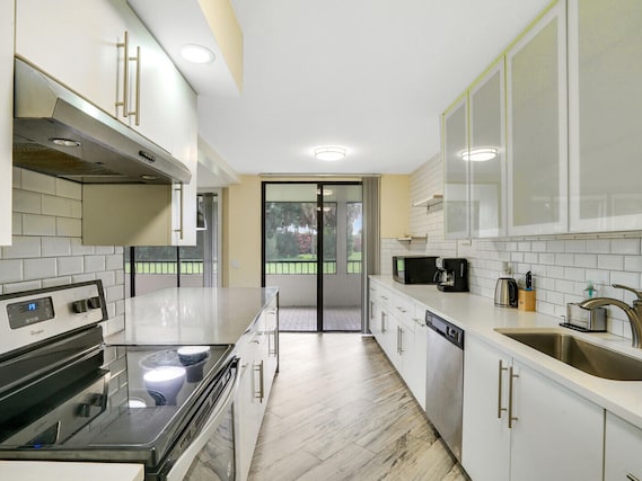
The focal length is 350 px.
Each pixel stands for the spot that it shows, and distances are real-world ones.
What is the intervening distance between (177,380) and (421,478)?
1.64 metres

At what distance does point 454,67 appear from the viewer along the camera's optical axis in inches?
82.8

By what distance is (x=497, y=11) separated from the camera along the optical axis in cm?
163

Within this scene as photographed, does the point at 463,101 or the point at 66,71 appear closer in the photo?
the point at 66,71

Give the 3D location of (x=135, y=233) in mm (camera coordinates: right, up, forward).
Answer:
(-816, 30, 1533)

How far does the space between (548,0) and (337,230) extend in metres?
4.11

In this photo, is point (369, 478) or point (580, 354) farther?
point (369, 478)

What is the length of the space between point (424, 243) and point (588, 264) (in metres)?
2.83

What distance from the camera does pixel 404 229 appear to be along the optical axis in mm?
5241

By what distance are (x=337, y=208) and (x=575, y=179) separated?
4134 mm

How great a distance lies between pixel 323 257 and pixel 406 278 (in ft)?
5.87

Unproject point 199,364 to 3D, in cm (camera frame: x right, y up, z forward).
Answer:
(-44, -45, 127)

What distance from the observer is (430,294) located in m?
3.12

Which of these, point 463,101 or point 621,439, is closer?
point 621,439

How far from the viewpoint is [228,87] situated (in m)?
1.87

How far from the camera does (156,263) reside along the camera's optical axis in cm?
602

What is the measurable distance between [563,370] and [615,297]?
712 mm

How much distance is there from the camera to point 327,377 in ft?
11.3

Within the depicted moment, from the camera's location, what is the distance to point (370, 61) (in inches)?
80.2

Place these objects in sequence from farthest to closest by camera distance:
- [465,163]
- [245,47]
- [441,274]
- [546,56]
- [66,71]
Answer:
[441,274]
[465,163]
[245,47]
[546,56]
[66,71]

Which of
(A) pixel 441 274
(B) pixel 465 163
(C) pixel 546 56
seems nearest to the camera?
(C) pixel 546 56

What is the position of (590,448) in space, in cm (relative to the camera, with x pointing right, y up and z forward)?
(82, -63, 107)

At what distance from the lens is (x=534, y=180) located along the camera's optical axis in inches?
66.1
